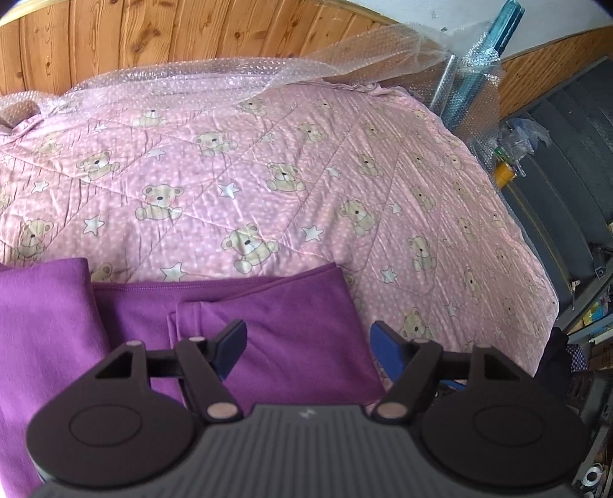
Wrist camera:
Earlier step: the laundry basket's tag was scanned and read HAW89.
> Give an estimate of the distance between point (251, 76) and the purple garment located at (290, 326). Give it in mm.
451
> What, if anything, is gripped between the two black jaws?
Nothing; the jaws are open
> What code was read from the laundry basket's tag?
The laundry basket's tag read HAW89.
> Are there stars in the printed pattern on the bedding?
Yes, there are stars
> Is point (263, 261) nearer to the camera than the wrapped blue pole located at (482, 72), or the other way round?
point (263, 261)
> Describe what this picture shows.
An open black two-fingered gripper is positioned over purple fabric lying on a pink quilt printed with teddy bears and stars, with bubble wrap and wood panelling behind.
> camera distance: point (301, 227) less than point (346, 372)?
No.
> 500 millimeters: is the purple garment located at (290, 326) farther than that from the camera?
No.
